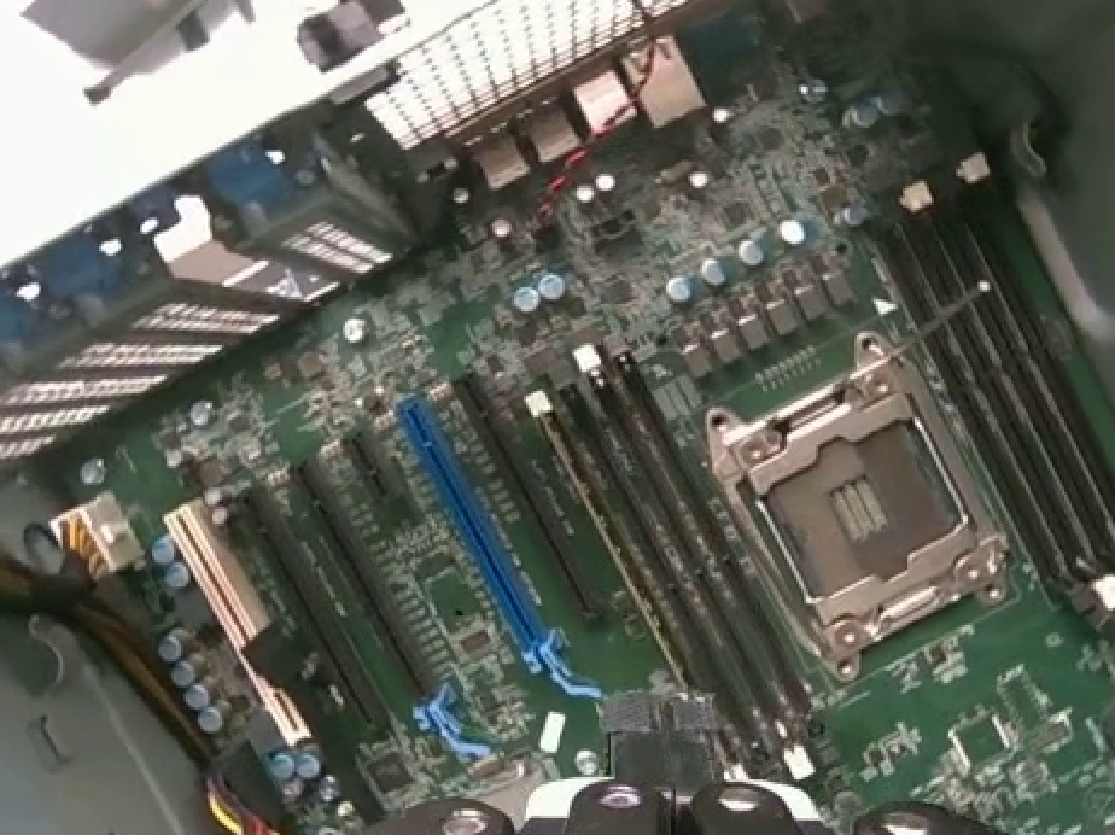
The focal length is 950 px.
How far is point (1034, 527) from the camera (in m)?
0.319
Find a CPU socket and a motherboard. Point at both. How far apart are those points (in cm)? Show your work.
CPU socket: pixel (857, 500), depth ≈ 32.1 cm
Motherboard: pixel (730, 416), depth ≈ 31.8 cm
Difference across the image ≈ 5.2 cm
Depth difference = 32.1 - 31.8 = 0.3 cm
Distance = √(difference across the image² + depth difference²) = √(5.2² + 0.3²) = 5.2 cm
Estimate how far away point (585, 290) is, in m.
0.318
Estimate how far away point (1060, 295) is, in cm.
32.0
